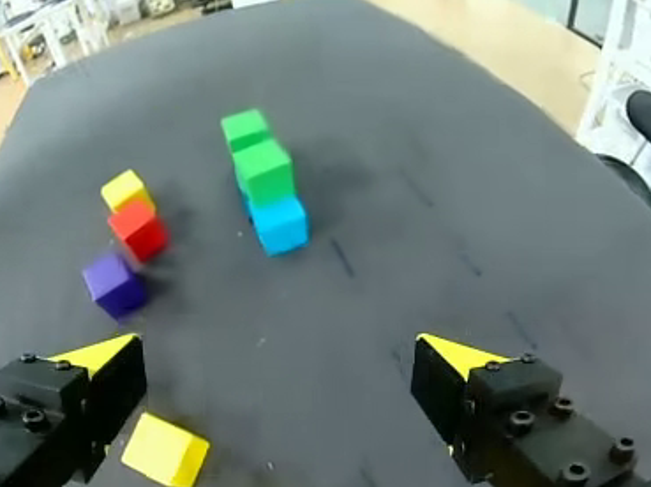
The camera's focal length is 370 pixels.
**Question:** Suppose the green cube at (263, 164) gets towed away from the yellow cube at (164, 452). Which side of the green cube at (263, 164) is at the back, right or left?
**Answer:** Left.

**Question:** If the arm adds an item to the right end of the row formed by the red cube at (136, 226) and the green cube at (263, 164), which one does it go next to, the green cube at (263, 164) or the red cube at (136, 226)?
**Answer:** The green cube.

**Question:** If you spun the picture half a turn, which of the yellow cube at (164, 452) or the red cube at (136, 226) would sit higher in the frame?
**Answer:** The yellow cube.

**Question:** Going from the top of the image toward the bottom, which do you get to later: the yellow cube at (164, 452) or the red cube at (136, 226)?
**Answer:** The yellow cube.

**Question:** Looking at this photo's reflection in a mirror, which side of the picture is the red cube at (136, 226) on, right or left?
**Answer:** Right.

